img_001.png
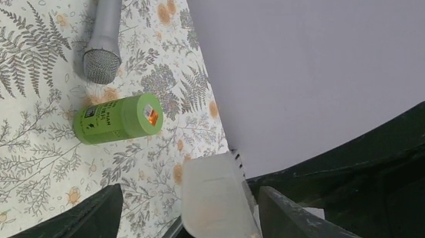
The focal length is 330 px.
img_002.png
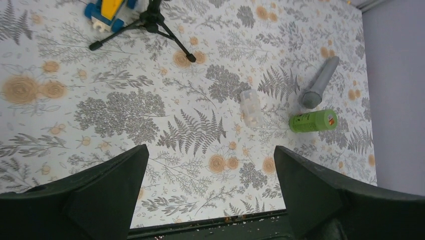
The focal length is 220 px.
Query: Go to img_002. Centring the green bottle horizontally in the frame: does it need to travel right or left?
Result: left
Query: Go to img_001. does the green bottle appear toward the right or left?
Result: left
